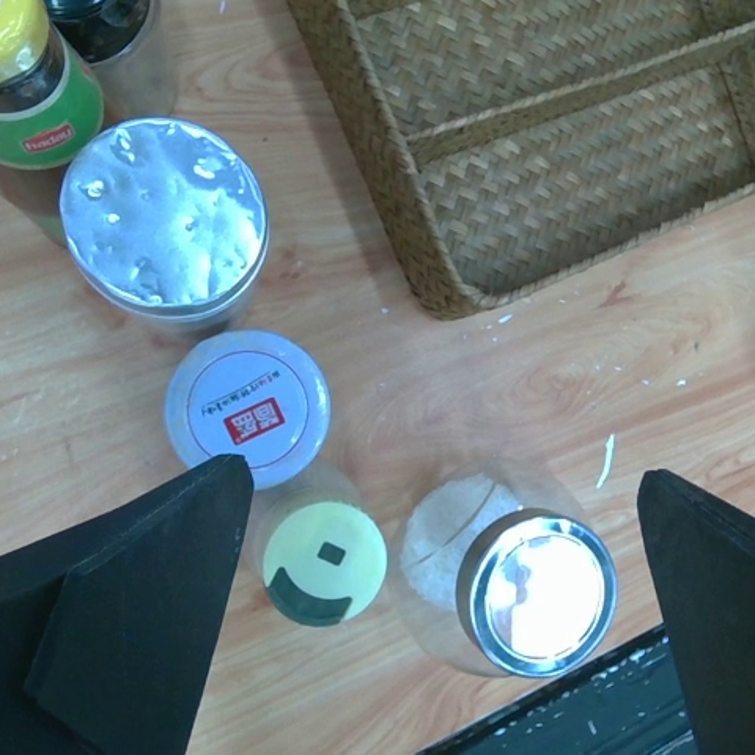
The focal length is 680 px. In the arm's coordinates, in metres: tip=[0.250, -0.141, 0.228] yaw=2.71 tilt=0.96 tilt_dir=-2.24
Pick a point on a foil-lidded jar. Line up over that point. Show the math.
Foil-lidded jar: at (164, 216)
Spot straight below the gripper: (317, 436)
Offset right in the picture ≈ -0.064 m
Offset up in the picture ≈ 0.067 m
Picture right, in the arm's axes = (cos(yaw), sin(yaw)) = (cos(2.71), sin(2.71)) = (-0.908, 0.418)
Picture up, in the arm's axes = (-sin(yaw), cos(yaw)) = (-0.418, -0.908)
Move = offset right * picture right + offset up * picture up = -0.064 * (-0.908, 0.418) + 0.067 * (-0.418, -0.908) = (0.030, -0.088) m
New position = tip + move = (0.250, -0.141) + (0.030, -0.088) = (0.280, -0.229) m
Distance to move = sqrt(0.030^2 + (-0.088)^2) = 0.093 m
Lined up before the move (within 0.02 m)? 0.093 >= 0.02, so no
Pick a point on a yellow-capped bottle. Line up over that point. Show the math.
Yellow-capped bottle: at (30, 109)
Spot straight below the gripper: (317, 436)
Offset right in the picture ≈ -0.096 m
Offset up in the picture ≈ 0.090 m
Picture right, in the arm's axes = (cos(yaw), sin(yaw)) = (cos(2.71), sin(2.71)) = (-0.908, 0.418)
Picture up, in the arm's axes = (-sin(yaw), cos(yaw)) = (-0.418, -0.908)
Move = offset right * picture right + offset up * picture up = -0.096 * (-0.908, 0.418) + 0.090 * (-0.418, -0.908) = (0.050, -0.122) m
New position = tip + move = (0.250, -0.141) + (0.050, -0.122) = (0.300, -0.263) m
Distance to move = sqrt(0.050^2 + (-0.122)^2) = 0.132 m
Lined up before the move (within 0.02 m)? 0.132 >= 0.02, so no
